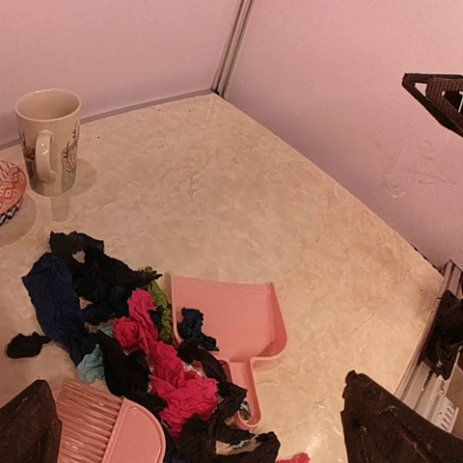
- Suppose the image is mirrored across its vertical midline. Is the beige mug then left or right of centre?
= right
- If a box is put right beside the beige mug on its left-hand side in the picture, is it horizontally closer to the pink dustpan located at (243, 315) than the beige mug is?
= no
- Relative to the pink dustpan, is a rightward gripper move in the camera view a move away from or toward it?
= toward
